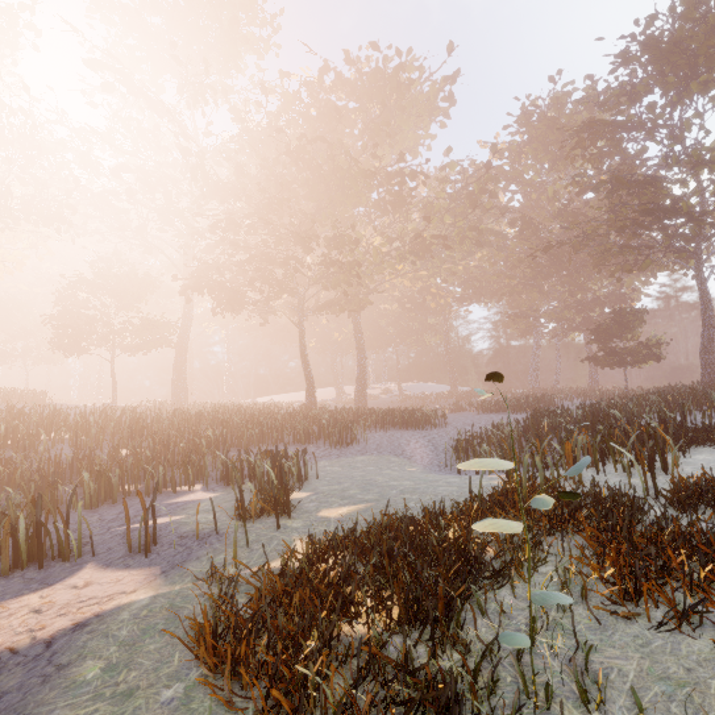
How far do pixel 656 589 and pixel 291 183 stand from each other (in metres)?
32.6

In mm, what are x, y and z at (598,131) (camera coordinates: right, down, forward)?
(18378, -17322, 33805)

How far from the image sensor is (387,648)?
12.4 feet

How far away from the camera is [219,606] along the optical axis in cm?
443

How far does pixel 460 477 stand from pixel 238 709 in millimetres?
9586

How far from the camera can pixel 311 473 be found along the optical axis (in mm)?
14492

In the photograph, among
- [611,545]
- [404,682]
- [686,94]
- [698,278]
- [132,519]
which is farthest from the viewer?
[698,278]

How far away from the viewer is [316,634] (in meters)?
3.77

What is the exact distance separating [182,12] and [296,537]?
45.4 metres

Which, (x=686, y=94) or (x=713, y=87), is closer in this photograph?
(x=713, y=87)

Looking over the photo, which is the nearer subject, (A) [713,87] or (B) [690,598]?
(B) [690,598]

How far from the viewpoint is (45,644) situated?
13.8ft

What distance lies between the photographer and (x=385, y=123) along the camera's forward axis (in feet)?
122

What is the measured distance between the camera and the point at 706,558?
4968 mm

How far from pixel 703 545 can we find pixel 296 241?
88.8ft

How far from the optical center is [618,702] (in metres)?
3.00

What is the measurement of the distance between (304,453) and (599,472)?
802 cm

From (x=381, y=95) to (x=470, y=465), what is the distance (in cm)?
4488

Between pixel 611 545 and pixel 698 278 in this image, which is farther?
pixel 698 278

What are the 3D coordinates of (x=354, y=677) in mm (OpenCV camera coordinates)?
(-29, 2661, 3408)

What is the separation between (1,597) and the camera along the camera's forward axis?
5545 mm

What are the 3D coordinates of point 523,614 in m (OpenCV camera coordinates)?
(1.64, 2.56, 4.18)

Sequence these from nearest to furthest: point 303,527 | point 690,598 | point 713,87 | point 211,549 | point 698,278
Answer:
point 690,598
point 211,549
point 303,527
point 713,87
point 698,278
